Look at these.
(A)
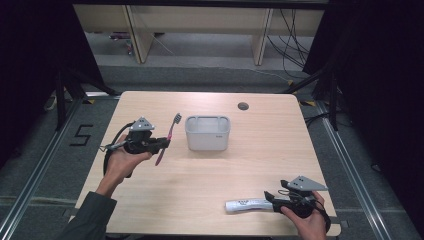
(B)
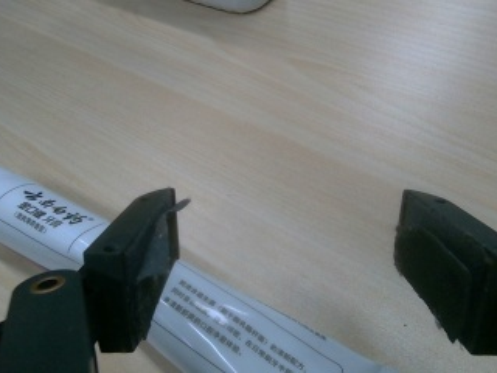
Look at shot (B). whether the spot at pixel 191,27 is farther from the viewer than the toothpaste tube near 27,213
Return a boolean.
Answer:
true
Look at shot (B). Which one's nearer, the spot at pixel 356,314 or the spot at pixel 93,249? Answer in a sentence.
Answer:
Of the two, the spot at pixel 356,314 and the spot at pixel 93,249, the one nearest the camera is the spot at pixel 93,249.
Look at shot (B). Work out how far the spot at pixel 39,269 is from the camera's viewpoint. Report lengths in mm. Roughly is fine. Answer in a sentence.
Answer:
The spot at pixel 39,269 sits 159 millimeters from the camera.
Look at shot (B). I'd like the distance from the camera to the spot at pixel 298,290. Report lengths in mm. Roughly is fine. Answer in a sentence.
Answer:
The distance from the camera to the spot at pixel 298,290 is 145 millimeters.
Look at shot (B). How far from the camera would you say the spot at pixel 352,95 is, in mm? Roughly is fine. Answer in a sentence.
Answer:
Looking through the camera, the spot at pixel 352,95 is about 209 millimeters away.
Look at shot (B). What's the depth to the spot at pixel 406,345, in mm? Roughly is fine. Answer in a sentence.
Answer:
The spot at pixel 406,345 appears at a camera distance of 129 millimeters.
